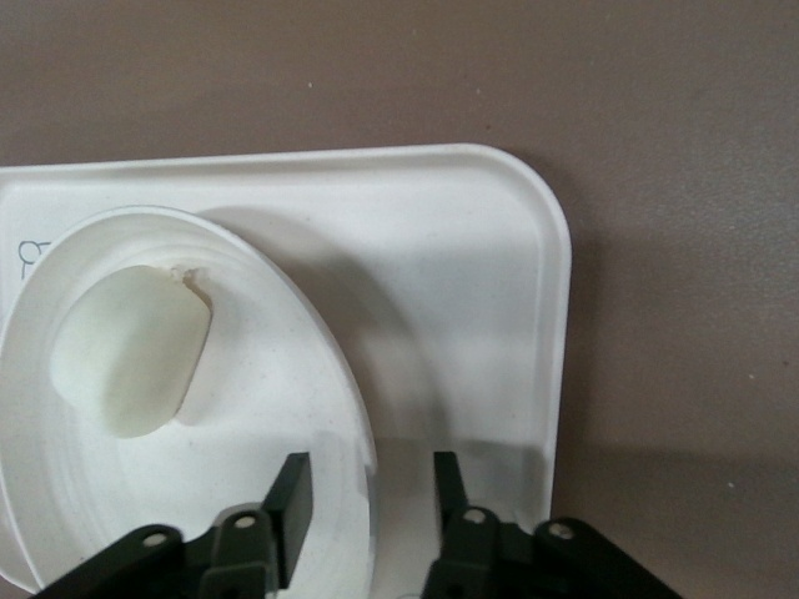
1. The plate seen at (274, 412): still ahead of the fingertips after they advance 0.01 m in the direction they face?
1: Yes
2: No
1
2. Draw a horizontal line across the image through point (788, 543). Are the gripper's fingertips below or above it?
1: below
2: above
2
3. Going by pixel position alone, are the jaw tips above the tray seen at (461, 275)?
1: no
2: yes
1
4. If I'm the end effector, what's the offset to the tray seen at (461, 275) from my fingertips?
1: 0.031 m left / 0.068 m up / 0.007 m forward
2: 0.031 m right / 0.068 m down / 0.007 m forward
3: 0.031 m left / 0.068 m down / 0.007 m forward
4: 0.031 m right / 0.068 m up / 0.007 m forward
4
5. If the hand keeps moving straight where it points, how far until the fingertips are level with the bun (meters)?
0.012 m
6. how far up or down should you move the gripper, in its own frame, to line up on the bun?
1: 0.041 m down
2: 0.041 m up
2
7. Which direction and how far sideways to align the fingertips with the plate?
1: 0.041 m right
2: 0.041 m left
2
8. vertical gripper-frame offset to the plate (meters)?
0.010 m up
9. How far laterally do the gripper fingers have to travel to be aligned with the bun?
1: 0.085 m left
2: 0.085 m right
1
